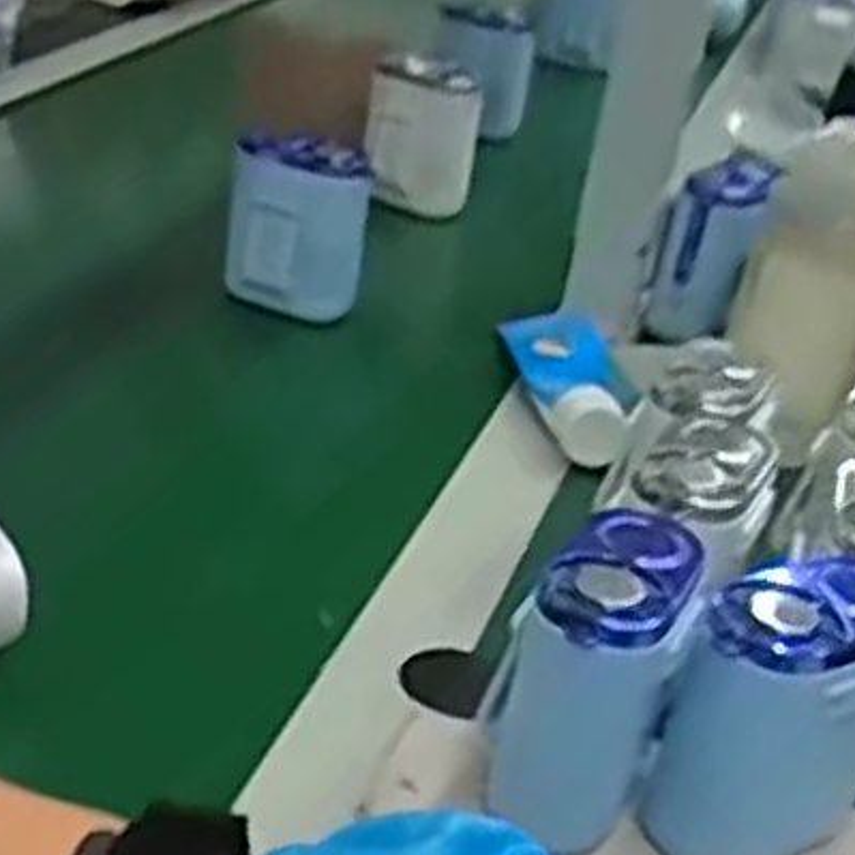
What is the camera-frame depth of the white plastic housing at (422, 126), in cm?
89.7
